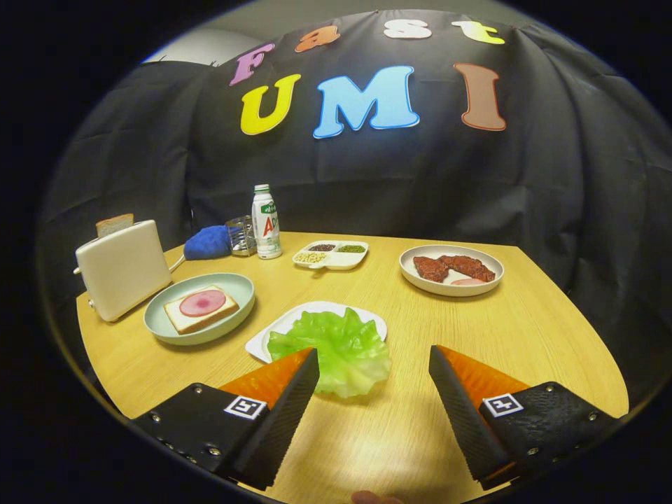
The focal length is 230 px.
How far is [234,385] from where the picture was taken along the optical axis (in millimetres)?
80

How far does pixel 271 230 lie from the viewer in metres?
0.547

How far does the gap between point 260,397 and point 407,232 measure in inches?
25.76

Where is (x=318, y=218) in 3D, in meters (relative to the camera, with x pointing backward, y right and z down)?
(-0.829, -0.066, -0.140)

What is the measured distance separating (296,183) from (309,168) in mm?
86

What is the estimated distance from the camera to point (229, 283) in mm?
395

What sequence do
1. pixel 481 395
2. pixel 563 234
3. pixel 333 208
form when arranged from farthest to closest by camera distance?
pixel 333 208
pixel 563 234
pixel 481 395

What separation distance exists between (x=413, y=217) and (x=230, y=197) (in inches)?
35.42

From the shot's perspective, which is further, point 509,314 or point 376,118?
point 376,118

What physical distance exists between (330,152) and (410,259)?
21.38 inches

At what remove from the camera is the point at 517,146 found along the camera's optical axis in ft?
1.284

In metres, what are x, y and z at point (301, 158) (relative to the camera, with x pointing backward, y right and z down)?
(-0.791, -0.147, -0.407)

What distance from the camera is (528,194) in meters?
0.428

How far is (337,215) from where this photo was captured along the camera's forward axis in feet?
2.573

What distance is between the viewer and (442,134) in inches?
20.17

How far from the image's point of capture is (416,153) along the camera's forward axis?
575 mm

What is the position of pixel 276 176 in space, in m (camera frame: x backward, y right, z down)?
(-0.876, -0.263, -0.361)

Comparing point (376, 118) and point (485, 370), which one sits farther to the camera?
point (376, 118)

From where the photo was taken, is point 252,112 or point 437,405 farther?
point 252,112

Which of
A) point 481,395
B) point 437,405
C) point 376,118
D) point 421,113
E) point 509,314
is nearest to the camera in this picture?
point 481,395

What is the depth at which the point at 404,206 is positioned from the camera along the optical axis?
0.643 metres

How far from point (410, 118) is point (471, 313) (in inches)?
25.31

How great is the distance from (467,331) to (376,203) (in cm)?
54.6
